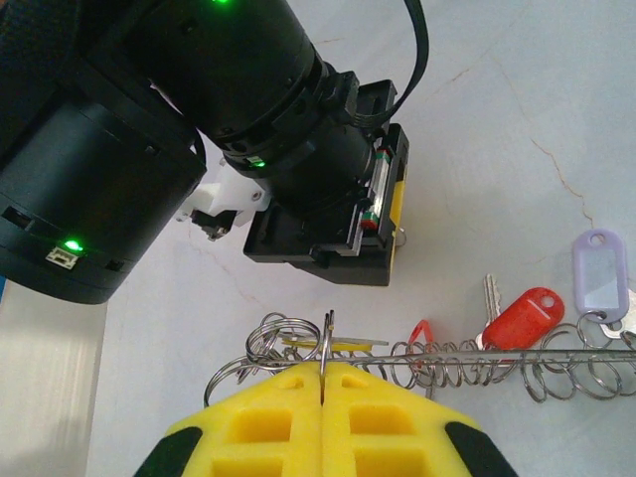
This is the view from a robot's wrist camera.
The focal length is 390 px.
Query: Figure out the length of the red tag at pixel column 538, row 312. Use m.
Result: Approximately 0.042 meters
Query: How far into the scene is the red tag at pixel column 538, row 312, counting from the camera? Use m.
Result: Approximately 0.207 meters
